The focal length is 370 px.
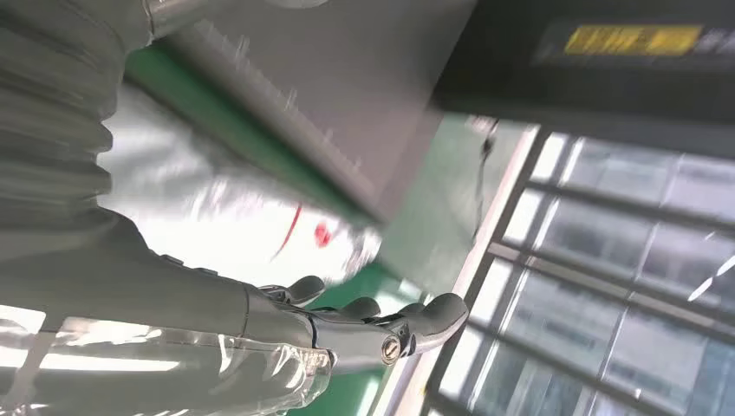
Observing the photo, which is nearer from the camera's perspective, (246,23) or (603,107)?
(246,23)

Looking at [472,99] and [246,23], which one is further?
[472,99]

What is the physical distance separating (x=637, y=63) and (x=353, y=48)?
0.23m

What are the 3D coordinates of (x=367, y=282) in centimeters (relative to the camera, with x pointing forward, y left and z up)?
(45.6, -0.2, -8.5)

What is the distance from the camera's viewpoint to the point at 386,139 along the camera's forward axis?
356mm

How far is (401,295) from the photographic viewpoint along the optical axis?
52.4 centimetres

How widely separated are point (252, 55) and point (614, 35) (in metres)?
0.30

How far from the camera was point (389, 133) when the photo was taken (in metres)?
0.36

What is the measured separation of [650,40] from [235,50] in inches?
12.74

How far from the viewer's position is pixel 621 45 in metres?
0.31

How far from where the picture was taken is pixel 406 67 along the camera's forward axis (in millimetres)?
347

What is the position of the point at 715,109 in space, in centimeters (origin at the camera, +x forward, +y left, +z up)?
(26.4, -24.9, 7.4)

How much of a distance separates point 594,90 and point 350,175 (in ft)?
0.72

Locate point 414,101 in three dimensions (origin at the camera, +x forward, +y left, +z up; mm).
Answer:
(373, -48, 111)

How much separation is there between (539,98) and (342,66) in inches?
7.12

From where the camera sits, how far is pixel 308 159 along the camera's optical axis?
30.2 cm

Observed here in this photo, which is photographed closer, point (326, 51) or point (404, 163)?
point (326, 51)

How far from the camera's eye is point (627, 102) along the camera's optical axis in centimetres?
29.6

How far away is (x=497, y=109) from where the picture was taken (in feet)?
1.20

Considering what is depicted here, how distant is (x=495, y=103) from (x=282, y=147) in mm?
212

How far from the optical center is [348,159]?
325 millimetres
